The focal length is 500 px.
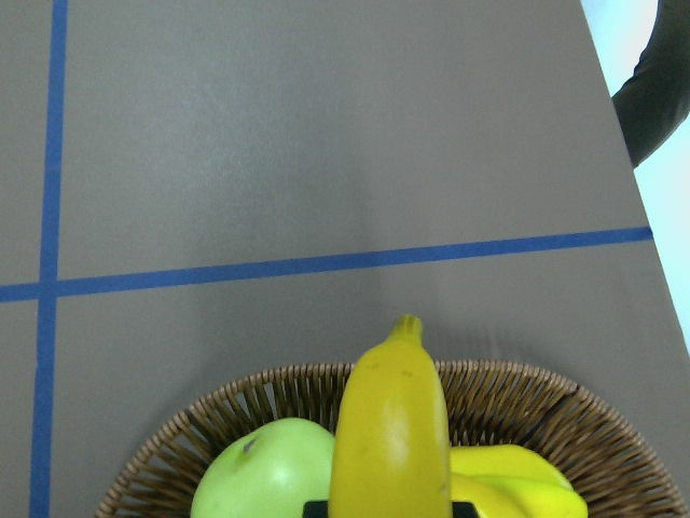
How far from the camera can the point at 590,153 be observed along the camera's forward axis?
1.213 ft

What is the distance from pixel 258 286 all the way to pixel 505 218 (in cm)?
17.5

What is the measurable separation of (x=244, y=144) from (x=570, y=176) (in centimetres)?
23.5

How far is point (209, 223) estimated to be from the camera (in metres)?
0.32

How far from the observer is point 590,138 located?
1.225 ft

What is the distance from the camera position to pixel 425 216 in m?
0.34

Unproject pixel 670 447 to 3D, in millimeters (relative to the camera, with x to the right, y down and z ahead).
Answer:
(207, 121, 315)

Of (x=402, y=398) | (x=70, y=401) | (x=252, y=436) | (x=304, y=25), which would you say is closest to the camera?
(x=402, y=398)

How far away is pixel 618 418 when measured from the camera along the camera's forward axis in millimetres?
270

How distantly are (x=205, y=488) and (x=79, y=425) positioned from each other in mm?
100

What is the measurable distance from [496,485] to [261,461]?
0.11 m

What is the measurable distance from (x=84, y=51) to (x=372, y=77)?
0.20 metres

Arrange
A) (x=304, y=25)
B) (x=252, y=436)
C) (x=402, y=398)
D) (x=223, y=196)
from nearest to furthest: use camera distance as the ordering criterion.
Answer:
1. (x=402, y=398)
2. (x=252, y=436)
3. (x=223, y=196)
4. (x=304, y=25)

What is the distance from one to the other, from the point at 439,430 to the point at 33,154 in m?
0.31

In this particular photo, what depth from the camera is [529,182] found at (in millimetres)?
356

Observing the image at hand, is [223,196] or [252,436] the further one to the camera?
[223,196]

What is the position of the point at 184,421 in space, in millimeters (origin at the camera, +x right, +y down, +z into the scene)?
(-78, 80, 243)

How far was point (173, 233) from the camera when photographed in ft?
1.03

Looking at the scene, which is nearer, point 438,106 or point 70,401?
point 70,401

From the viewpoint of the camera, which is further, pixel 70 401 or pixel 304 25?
pixel 304 25

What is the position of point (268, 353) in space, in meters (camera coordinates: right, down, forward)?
(-0.046, 0.058, 0.300)

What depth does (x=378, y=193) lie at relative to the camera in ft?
1.11

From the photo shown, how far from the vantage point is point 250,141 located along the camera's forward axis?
33.8cm
